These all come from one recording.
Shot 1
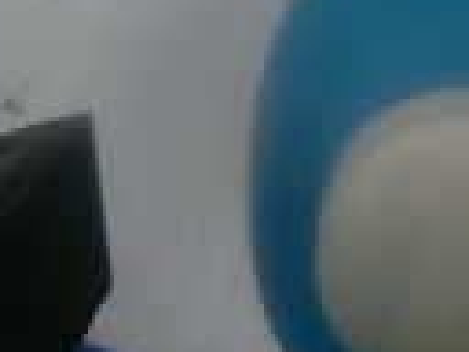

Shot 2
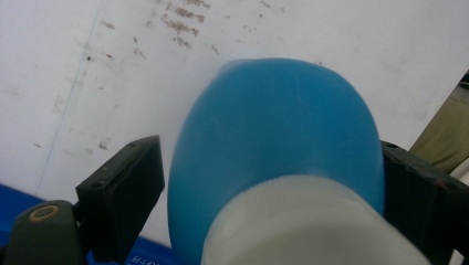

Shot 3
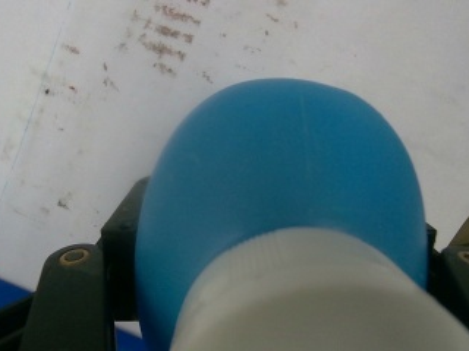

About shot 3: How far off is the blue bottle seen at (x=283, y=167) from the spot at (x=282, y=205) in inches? 0.4
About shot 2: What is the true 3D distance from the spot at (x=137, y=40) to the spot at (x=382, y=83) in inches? 8.3
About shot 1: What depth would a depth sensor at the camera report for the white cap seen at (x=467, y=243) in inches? 2.8
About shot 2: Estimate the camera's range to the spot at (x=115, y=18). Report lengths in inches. 7.4
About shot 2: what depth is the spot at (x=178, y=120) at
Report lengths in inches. 8.4
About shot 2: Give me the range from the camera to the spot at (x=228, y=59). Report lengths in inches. 7.9
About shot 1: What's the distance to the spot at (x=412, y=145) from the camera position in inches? 3.1
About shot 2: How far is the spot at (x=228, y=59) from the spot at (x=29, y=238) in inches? 6.9
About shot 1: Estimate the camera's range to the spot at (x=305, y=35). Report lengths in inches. 4.0
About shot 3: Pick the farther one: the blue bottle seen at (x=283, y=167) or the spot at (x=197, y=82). spot at (x=197, y=82)
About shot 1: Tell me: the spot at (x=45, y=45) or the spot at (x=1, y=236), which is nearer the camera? spot at (x=1, y=236)
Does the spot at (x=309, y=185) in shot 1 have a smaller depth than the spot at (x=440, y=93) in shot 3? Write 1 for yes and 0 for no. 1
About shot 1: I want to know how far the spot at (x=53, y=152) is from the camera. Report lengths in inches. 3.6
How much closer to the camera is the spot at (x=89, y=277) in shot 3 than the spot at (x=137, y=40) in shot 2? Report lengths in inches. 4.7
